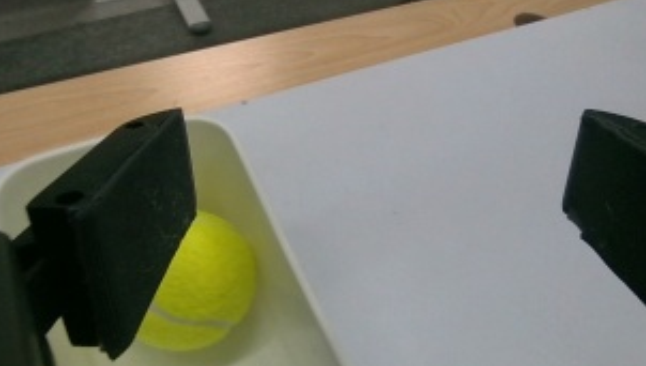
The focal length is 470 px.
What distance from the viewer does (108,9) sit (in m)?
1.539

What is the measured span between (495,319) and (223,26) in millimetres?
1473

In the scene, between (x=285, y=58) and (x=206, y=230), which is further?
(x=285, y=58)

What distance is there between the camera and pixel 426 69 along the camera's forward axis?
400 millimetres

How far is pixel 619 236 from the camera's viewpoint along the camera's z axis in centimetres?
8.0

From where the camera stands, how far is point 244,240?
0.226m

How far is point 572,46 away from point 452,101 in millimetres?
171

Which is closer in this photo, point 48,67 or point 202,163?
point 202,163

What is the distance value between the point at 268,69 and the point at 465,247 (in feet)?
0.772

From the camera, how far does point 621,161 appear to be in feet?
0.255

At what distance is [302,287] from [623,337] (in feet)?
0.691

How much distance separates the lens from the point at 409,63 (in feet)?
1.325

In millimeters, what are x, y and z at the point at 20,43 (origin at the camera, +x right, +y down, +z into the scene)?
(-885, -408, 1400)

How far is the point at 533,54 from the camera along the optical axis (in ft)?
1.402

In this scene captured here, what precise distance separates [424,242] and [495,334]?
6.7 cm

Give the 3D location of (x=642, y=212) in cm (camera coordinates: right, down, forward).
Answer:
(5.3, 0.5, 7.4)

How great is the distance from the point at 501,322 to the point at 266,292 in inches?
5.37

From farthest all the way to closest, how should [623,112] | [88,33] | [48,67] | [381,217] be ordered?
[88,33]
[48,67]
[623,112]
[381,217]

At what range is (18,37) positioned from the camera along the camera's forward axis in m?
1.416

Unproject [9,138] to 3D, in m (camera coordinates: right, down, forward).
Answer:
(-0.227, -0.033, 0.349)

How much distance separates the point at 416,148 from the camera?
1.119ft

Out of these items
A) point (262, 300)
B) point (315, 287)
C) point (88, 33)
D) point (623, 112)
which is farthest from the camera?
point (88, 33)

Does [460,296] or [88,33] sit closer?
[460,296]
